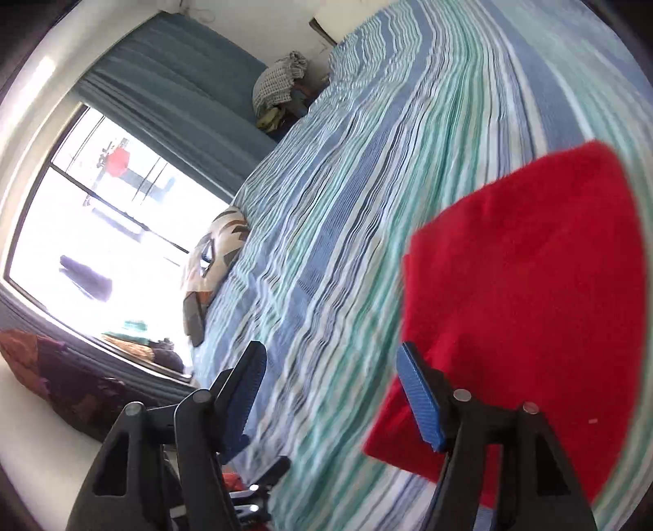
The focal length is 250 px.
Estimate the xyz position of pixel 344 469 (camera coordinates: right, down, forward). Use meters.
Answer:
(0.013, 0.161, 0.174)

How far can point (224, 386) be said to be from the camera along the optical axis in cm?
7.8

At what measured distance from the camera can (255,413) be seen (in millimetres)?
297

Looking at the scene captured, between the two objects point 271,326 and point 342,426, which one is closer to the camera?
point 342,426

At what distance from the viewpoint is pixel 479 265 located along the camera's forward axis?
0.163 m

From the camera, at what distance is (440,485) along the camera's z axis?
4.3cm

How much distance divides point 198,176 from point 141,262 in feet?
4.069

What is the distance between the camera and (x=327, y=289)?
0.985ft

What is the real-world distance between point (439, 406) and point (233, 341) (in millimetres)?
437

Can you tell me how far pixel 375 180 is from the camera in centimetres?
33.4

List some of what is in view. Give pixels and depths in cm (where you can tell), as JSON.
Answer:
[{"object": "red garment", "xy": [526, 294], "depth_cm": 12.9}, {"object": "window", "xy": [102, 228]}]

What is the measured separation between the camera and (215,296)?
64.7 cm

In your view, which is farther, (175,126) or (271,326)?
(175,126)

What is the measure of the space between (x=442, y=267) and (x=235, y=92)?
7.468 ft

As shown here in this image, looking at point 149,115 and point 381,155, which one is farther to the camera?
point 149,115

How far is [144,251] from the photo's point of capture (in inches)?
81.19

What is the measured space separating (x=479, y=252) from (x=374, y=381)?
0.136m

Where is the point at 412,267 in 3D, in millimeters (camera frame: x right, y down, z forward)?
(69, -12, 203)
